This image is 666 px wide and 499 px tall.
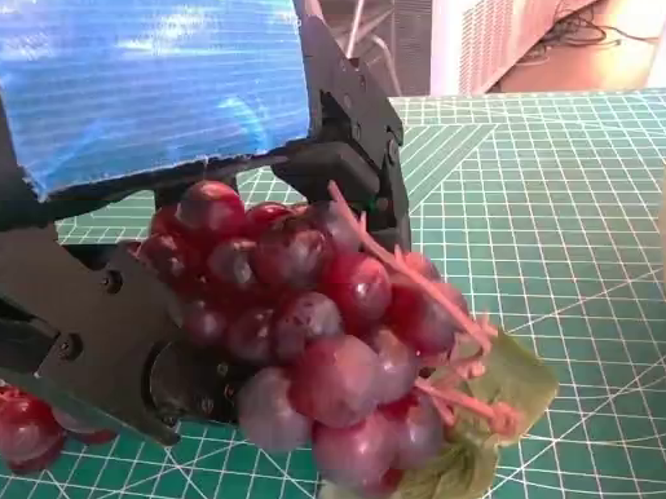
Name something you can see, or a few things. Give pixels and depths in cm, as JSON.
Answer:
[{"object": "grapes", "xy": [317, 331], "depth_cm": 10.6}]

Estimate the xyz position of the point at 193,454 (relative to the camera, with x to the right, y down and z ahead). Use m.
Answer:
(-0.043, 0.062, 0.153)

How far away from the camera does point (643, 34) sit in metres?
2.564

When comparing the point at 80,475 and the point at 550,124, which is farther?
the point at 550,124

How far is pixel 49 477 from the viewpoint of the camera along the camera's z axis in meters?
0.150

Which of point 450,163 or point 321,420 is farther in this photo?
point 450,163

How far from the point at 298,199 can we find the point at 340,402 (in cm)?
16.8

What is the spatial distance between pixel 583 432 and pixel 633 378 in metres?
0.028

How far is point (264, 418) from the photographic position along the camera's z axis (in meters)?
0.101

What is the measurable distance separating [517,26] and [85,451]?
2427mm

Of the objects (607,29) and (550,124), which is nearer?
(550,124)

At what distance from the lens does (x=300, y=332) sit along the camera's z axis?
10.6 centimetres

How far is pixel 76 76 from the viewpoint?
0.181ft

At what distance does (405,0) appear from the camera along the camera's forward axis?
5.107ft

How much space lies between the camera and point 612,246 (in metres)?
0.209

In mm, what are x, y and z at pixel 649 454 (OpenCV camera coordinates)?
(87, 56, 142)

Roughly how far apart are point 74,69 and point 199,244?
0.229ft

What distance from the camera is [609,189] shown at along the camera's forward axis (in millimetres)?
240
